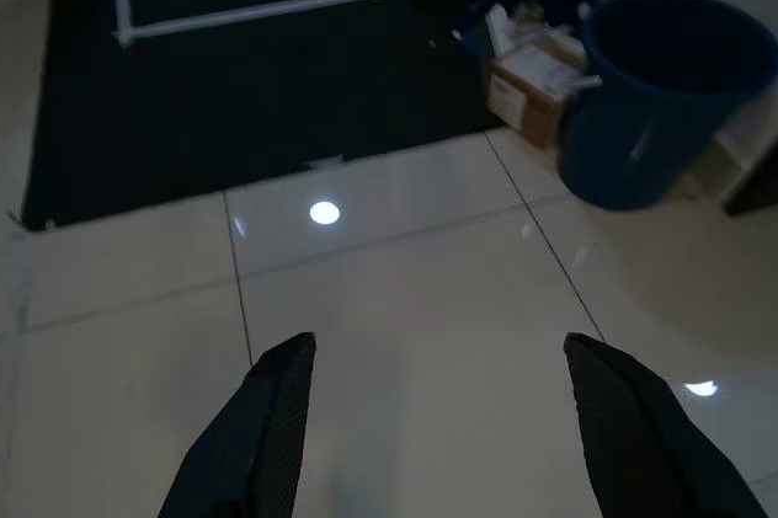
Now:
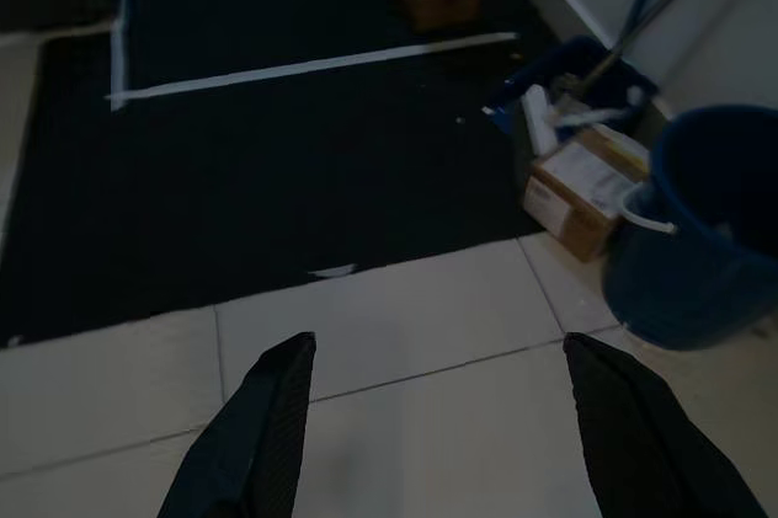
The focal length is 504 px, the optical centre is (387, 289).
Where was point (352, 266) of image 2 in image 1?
[341, 156]
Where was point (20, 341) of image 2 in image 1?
[56, 224]
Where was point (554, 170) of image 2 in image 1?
[511, 66]
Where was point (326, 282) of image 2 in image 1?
[321, 174]
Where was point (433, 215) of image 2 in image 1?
[411, 117]
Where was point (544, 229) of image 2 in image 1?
[507, 124]
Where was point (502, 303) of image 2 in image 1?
[471, 181]
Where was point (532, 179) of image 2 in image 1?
[493, 76]
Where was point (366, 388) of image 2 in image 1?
[356, 247]
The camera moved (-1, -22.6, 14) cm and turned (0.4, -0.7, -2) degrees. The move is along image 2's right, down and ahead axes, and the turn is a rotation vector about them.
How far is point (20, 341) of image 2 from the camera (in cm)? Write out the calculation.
In image 1: (56, 224)
Lens distortion: small
Without the rotation = (56, 224) rotated by (-0.4, 0.7, 2) degrees = (67, 217)
Shift in y = 217 - 341 = -124 px
Pixels from centre = 217 - 289 = -72 px
Depth = (focal length * move down - pixels from centre * move ahead) / shift = (504 * (-22.6) - (-72) * 14) / (-124) = (-11390.4 - (-1008)) / (-124) = -10382.4 / (-124) = 83.7 cm
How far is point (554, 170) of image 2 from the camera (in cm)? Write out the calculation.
In image 1: (511, 66)
Lens distortion: small
Without the rotation = (511, 66) rotated by (-0.4, 0.7, 2) degrees = (525, 74)
Shift in y = 74 - 170 = -96 px
Pixels from centre = 74 - 289 = -215 px
Depth = (focal length * move down - pixels from centre * move ahead) / shift = (504 * (-22.6) - (-215) * 14) / (-96) = (-11390.4 - (-3010)) / (-96) = -8380.4 / (-96) = 87.3 cm
